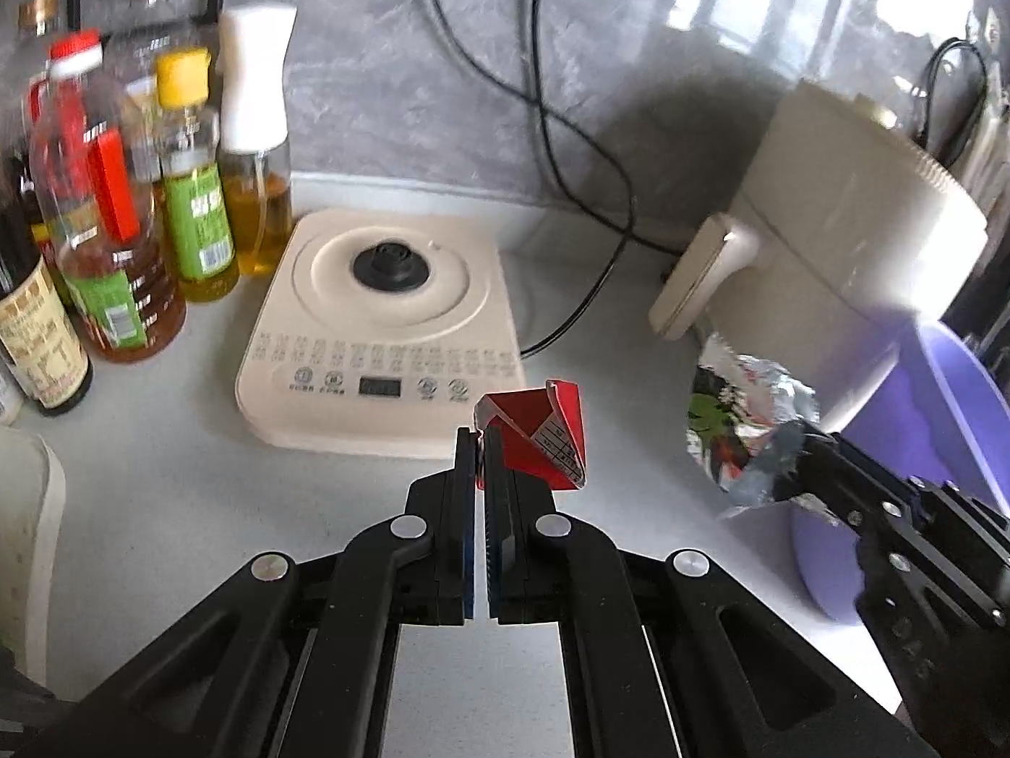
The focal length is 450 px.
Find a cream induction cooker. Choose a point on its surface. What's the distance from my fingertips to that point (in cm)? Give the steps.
Where the fingertips would meet: pixel (472, 445), depth ≈ 13.1 cm
Cream induction cooker: pixel (381, 328), depth ≈ 27.7 cm
Forward = object depth − fingertip depth = 27.7 − 13.1 = 14.6 cm
Right of the fingertips ≈ -5.8 cm
Down from the fingertips ≈ -3.5 cm
Straight-line distance = √(forward² + right² + down²) = √(14.6² + (-5.8)² + (-3.5)²) = 16.1 cm
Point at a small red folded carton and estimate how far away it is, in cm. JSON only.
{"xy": [540, 440], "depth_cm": 12.0}
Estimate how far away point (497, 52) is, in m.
0.300
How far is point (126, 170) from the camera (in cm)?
17.5
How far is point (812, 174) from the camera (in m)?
0.233
